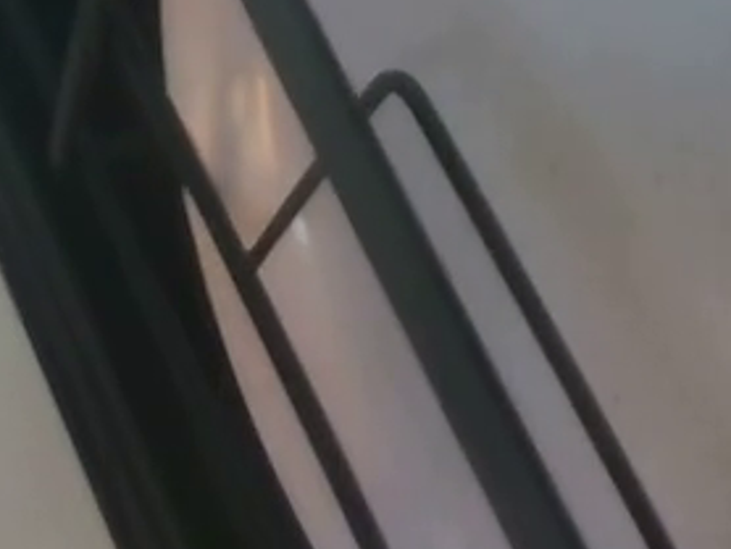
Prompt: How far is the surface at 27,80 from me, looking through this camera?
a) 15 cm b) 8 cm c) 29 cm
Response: c) 29 cm

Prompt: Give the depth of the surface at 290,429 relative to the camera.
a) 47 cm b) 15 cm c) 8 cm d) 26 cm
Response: d) 26 cm

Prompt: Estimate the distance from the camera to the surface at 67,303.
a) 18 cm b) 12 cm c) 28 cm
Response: c) 28 cm

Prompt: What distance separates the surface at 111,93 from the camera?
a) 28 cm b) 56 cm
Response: a) 28 cm

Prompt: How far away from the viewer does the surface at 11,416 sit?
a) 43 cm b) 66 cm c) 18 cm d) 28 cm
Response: d) 28 cm

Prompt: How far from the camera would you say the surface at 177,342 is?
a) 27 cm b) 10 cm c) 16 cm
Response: a) 27 cm

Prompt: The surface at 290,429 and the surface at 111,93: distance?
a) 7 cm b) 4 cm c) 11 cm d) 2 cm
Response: a) 7 cm

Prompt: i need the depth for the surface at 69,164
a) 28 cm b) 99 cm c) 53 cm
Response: a) 28 cm

